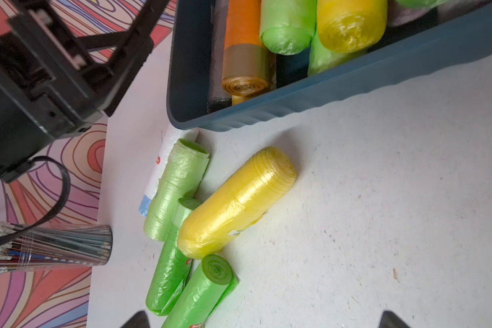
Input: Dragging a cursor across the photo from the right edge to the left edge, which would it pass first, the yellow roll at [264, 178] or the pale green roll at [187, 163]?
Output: the yellow roll
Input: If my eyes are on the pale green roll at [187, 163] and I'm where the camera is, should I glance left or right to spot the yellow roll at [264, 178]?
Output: right
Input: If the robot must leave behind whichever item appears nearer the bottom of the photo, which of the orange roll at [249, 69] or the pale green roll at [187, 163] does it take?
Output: the orange roll
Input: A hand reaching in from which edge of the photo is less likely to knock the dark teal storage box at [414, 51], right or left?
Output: left
